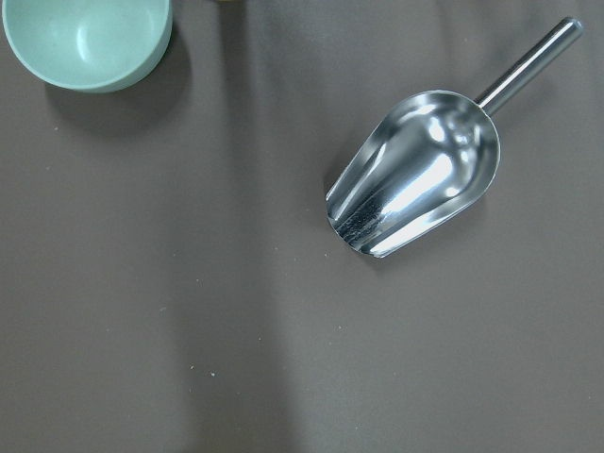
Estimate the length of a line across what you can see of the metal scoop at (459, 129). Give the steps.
True span ≈ 25.4 cm
Endpoints: (346, 243), (571, 18)
Span in pixels = √((571 - 346)² + (243 - 18)²) = 318 px
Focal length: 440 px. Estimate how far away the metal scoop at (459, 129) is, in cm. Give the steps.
Distance = focal length · true span / span in pixels = 440 · 25.4 / 318 = 35.1 cm
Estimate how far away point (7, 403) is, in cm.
39.1
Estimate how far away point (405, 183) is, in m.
0.365
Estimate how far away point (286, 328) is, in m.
0.384
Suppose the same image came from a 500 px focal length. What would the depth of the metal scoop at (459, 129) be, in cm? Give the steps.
Distance = focal length · true span / span in pixels = 500 · 25.4 / 318 = 39.9 cm
